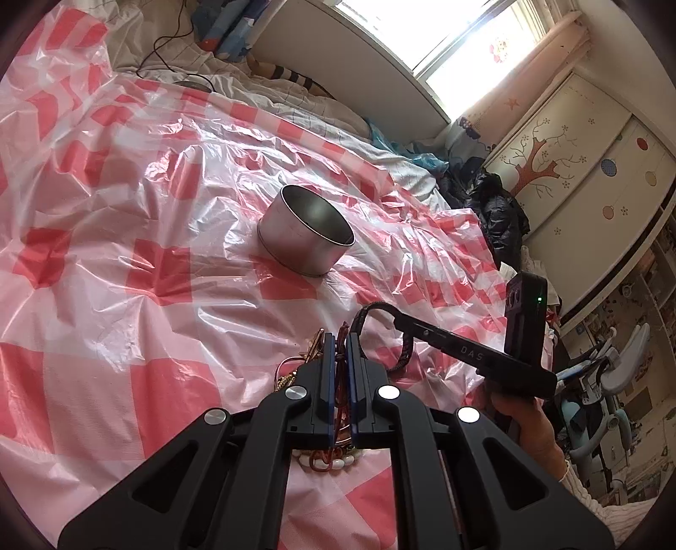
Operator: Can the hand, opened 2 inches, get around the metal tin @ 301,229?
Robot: no
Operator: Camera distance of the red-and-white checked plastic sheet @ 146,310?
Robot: roughly 5.5 inches
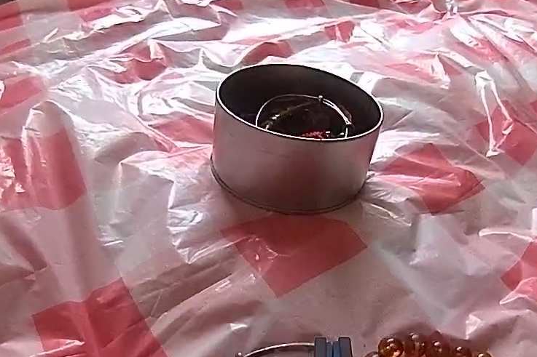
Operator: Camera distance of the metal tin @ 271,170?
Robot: roughly 9.1 inches
